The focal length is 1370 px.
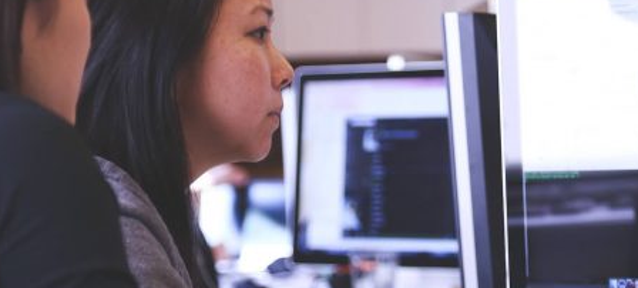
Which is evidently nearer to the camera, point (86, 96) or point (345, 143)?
point (86, 96)

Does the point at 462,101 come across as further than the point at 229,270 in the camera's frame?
No

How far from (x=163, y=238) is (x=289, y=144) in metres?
2.00

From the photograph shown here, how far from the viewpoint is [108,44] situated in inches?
53.7

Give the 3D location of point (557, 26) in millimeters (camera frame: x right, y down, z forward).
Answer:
(229, -113, 1311)

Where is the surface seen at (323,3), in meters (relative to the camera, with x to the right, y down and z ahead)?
(0.02, -0.56, 5.46)

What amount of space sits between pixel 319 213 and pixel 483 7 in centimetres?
54

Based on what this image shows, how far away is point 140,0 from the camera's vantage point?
1365 millimetres

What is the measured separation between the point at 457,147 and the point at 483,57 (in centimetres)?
10

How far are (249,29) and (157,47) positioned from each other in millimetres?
113

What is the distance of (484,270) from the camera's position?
145 centimetres

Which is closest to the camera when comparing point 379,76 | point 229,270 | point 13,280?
point 13,280

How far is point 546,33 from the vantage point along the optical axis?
4.31 ft

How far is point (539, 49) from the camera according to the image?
1317 mm

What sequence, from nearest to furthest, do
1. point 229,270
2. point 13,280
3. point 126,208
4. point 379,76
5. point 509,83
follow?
point 13,280 → point 126,208 → point 509,83 → point 379,76 → point 229,270

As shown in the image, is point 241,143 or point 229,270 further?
point 229,270

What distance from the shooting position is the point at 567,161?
1318 mm

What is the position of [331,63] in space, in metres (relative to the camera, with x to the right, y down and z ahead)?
(0.05, -0.32, 5.50)

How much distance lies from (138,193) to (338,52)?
4362 mm

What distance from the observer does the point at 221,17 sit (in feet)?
4.61

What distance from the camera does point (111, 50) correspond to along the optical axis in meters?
1.36

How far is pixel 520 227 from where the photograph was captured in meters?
1.34

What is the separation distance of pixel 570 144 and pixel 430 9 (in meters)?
4.10
